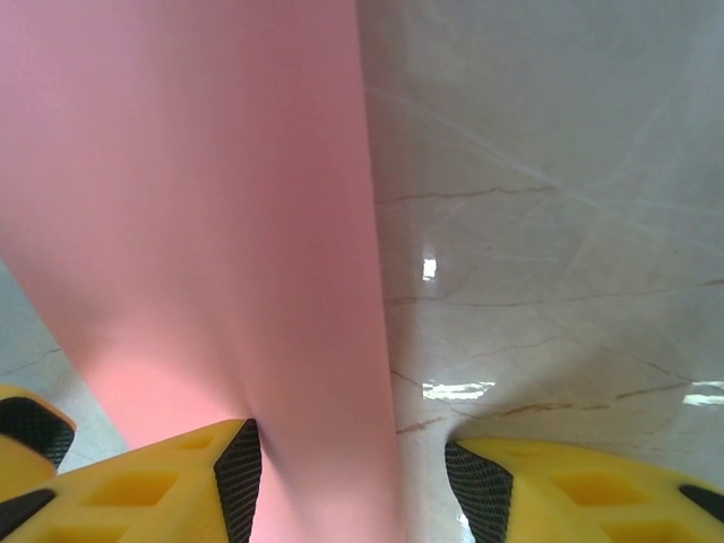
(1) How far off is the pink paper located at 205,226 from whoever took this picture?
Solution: 0.06 m
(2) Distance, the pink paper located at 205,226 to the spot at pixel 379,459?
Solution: 0.05 m
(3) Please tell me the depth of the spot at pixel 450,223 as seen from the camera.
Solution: 0.05 m
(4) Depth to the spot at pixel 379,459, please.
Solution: 0.08 m
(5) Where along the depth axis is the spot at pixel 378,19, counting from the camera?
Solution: 0.04 m
